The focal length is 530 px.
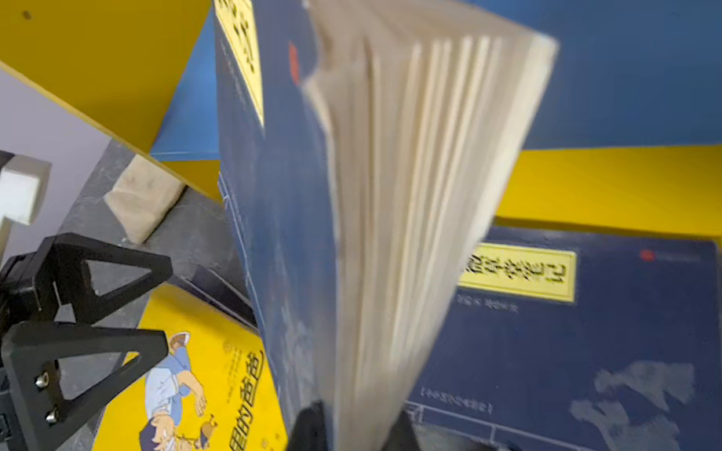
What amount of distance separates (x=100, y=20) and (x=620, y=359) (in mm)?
419

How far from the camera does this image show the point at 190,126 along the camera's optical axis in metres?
0.415

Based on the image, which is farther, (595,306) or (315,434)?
(595,306)

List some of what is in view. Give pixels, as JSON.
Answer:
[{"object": "navy book", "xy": [286, 207]}]

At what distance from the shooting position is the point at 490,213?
0.247 feet

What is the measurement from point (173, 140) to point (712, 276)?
0.378 metres

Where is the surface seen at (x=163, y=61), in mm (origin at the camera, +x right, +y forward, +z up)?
(-171, 436, 133)

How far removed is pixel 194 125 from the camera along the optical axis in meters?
0.414

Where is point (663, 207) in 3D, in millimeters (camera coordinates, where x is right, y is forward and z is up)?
(194, 349, 13)

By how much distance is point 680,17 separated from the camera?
0.246 meters

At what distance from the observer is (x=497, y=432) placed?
1.131ft

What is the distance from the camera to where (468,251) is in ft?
0.249

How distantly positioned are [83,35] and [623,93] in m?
0.365

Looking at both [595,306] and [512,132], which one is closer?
[512,132]

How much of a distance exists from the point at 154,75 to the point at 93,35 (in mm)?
58

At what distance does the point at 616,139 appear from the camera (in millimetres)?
246

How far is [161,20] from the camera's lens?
0.431 m

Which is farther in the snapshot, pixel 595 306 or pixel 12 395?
pixel 595 306
